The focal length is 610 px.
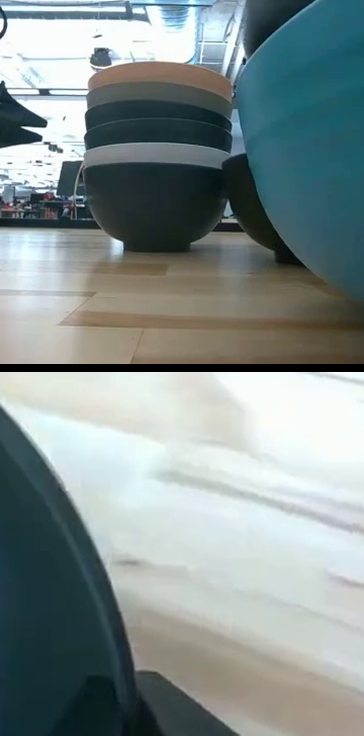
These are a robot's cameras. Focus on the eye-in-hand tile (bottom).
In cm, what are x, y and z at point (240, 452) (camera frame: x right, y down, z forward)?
(3.0, -5.6, 35.5)

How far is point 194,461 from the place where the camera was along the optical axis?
361mm

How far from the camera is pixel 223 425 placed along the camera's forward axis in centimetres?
35.8

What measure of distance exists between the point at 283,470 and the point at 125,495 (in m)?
0.090

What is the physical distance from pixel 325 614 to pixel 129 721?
26.5 cm

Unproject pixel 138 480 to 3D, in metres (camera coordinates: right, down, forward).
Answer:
(-0.027, -0.043, 0.370)

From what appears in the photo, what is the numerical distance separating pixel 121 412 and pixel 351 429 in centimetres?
12.8

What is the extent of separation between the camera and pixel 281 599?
346mm

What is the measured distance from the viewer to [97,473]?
37.8 cm

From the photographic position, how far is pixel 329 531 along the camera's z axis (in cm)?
34.1

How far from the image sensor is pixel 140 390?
1.219 ft

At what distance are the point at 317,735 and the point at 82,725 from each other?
280 millimetres

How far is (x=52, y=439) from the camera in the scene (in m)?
0.387

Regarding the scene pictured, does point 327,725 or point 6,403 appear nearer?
point 327,725

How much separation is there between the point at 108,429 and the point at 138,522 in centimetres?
6.0

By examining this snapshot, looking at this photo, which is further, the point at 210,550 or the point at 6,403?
the point at 6,403

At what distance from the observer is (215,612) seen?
0.356m

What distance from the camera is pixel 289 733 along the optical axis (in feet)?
1.124

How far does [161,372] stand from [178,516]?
0.278 feet

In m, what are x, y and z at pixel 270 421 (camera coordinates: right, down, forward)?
(0.045, -0.070, 0.351)
